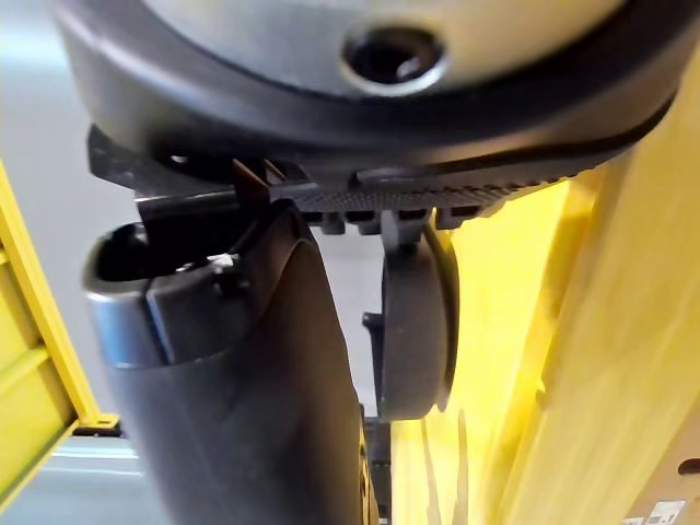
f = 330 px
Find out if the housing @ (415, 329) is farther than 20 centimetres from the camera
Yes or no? No
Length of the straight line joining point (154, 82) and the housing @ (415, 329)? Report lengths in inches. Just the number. 5.0
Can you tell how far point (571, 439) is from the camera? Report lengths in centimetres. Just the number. 9.3
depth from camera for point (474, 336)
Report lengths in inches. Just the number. 5.1
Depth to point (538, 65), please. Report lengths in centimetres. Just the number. 4.9
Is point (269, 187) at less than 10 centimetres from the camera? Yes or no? Yes
